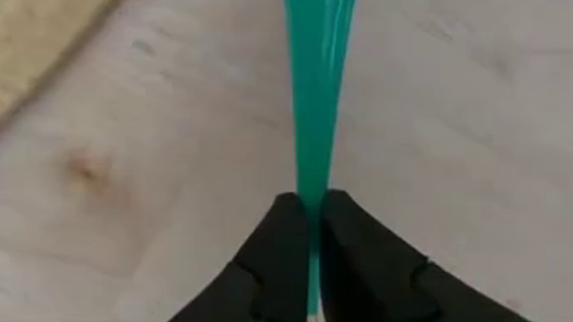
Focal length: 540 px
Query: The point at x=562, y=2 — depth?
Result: 11.9 cm, roughly.
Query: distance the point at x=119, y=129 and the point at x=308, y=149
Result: The distance is about 4.5 cm.
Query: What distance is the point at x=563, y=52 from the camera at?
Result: Estimated at 12.2 cm.
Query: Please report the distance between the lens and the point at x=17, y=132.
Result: That's 11.6 cm.
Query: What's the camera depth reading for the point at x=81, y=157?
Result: 11.8 cm or so.
